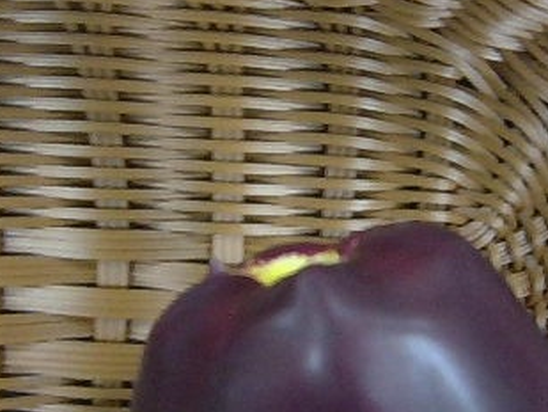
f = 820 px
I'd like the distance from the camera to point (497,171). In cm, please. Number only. 23.3
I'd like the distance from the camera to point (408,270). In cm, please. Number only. 15.1
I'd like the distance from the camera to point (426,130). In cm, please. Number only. 22.7
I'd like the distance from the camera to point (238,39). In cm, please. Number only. 21.7
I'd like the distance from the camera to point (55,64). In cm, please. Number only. 21.2
